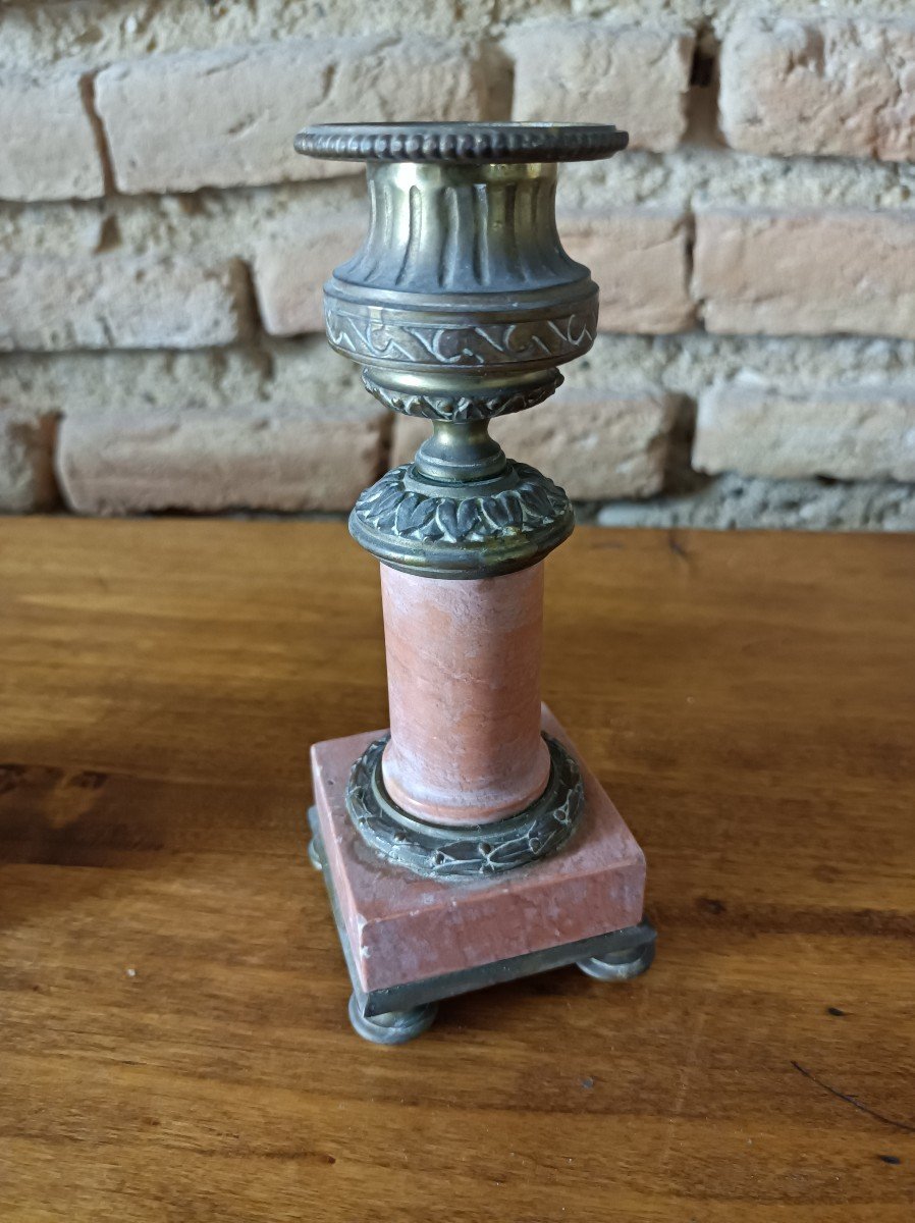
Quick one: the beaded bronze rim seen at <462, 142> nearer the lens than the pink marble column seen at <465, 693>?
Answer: Yep
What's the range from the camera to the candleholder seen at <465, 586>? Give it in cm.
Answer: 35.6 centimetres
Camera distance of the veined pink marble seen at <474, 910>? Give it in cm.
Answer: 36.9 centimetres
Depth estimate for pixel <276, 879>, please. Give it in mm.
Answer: 408 millimetres
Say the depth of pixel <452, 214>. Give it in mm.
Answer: 320 millimetres
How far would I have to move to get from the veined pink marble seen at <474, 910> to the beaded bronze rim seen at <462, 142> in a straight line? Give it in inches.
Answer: 6.7 inches
